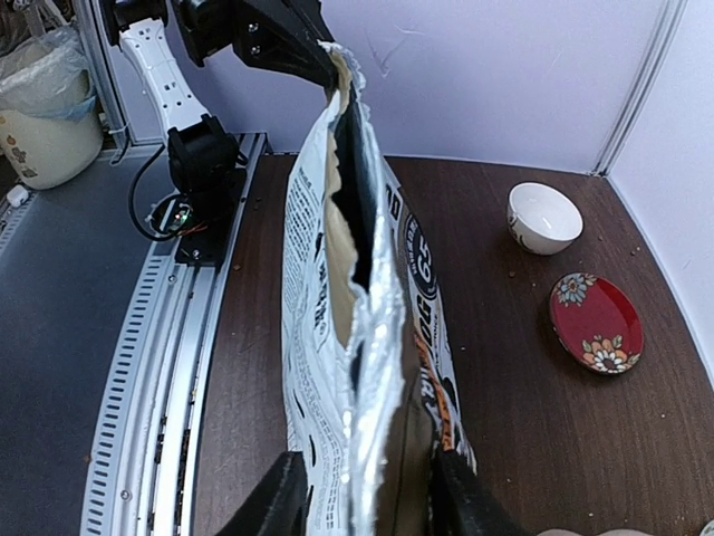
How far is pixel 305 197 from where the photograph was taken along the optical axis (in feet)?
0.77

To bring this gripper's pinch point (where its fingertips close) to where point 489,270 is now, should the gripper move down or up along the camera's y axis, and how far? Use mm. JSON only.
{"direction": "up", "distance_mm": 47}

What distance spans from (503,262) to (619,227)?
0.29m

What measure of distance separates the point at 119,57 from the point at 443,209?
62.4cm

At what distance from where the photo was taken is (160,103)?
0.40 m

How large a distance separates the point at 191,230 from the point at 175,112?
6.54 inches

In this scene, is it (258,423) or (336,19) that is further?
(336,19)

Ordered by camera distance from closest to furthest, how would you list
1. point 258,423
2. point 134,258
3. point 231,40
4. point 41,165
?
point 231,40 < point 258,423 < point 134,258 < point 41,165

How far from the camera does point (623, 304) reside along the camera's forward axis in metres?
0.45

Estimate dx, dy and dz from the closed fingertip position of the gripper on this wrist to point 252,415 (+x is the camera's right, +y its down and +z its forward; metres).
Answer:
(-0.115, 0.101, 0.268)

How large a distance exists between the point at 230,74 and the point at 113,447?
0.59 m

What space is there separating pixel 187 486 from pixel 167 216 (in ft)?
1.28

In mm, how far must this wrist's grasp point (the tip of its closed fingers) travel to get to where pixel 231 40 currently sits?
249

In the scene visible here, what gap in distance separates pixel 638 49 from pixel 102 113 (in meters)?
1.04

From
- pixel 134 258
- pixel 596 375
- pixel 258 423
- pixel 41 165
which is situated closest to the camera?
pixel 258 423

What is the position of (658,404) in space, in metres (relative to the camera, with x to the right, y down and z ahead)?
(0.397, 0.187, 0.375)

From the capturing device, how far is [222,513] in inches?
11.55

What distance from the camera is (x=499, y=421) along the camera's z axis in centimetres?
36.9

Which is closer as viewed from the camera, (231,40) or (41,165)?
(231,40)

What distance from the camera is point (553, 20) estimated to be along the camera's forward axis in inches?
19.32

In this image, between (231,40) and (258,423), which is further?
(258,423)

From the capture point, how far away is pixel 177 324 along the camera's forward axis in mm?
415

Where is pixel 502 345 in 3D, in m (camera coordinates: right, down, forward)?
(0.168, 0.096, 0.429)

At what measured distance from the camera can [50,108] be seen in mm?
446

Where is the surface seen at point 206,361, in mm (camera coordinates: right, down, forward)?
(-175, 107, 392)

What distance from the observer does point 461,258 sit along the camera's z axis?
510 millimetres

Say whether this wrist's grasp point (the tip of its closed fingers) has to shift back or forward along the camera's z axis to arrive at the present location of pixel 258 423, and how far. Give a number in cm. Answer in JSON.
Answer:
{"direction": "forward", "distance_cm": 26.3}
